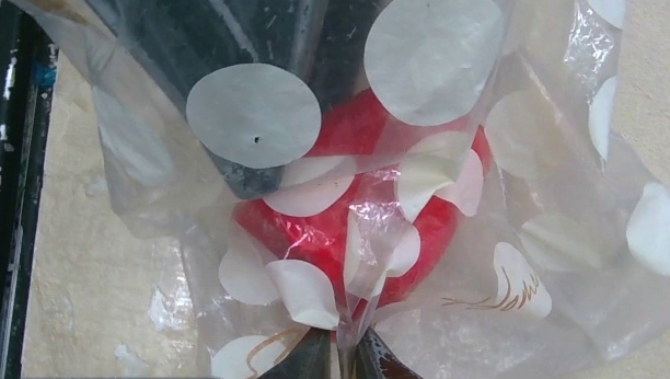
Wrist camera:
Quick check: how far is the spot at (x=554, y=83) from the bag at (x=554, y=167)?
around 3.5 centimeters

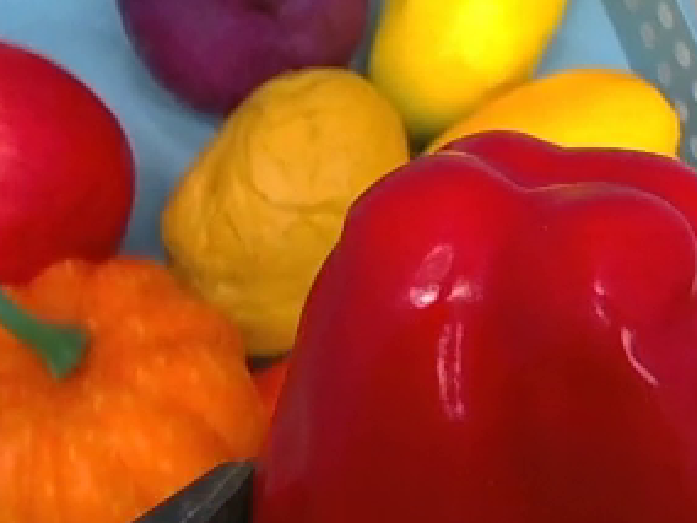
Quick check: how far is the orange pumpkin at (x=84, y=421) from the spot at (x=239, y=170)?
around 8.2 centimeters

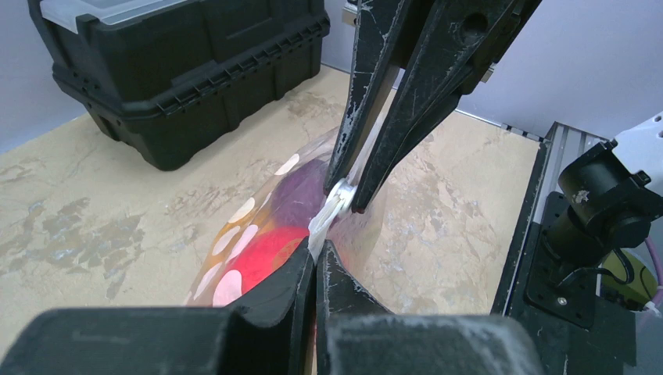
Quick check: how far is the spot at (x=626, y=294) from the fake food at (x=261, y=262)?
around 44.7 centimeters

